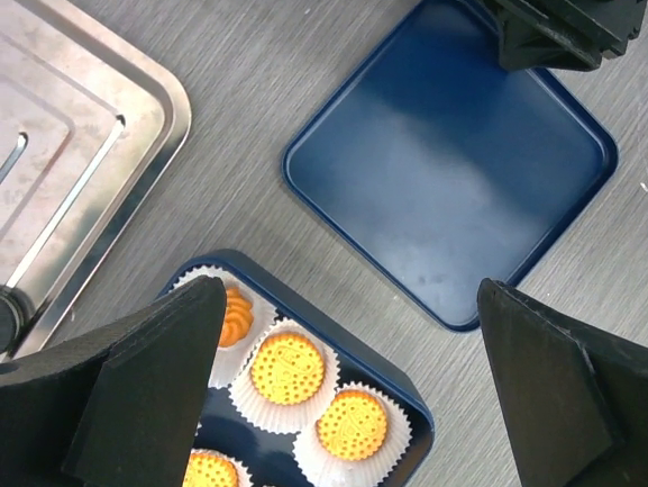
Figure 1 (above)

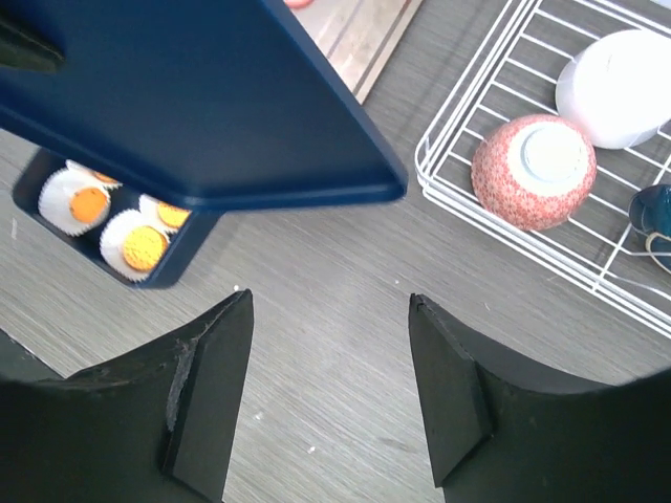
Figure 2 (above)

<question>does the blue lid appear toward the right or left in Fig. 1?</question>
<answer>right</answer>
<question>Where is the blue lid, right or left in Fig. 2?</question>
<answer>left</answer>
